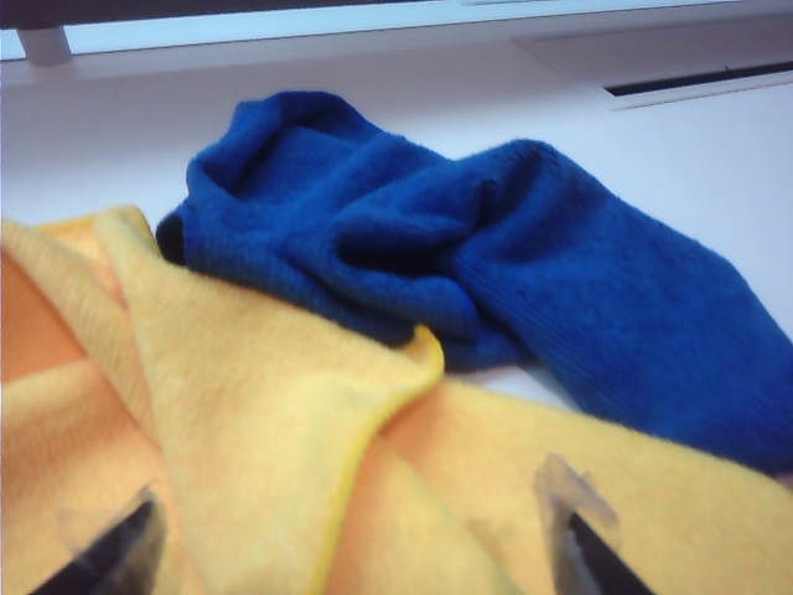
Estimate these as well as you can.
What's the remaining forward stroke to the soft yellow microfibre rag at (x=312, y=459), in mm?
35
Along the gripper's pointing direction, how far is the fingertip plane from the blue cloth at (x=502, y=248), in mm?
118
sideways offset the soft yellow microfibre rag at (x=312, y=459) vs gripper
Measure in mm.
left 14
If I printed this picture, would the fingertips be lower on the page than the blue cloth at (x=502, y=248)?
yes
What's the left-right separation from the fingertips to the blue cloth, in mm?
right 42
